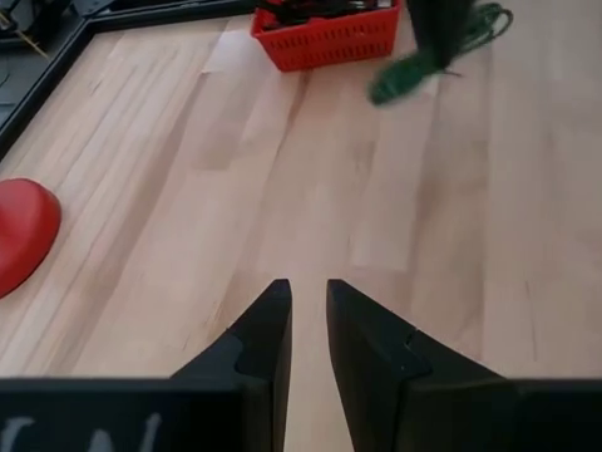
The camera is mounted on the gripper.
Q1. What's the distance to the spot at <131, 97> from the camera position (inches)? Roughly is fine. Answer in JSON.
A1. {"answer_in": 20}

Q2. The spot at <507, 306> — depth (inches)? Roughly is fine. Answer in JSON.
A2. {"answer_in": 11}

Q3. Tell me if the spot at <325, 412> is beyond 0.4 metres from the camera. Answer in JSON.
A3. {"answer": false}

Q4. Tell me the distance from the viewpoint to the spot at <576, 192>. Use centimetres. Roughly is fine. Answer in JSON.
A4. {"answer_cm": 31}

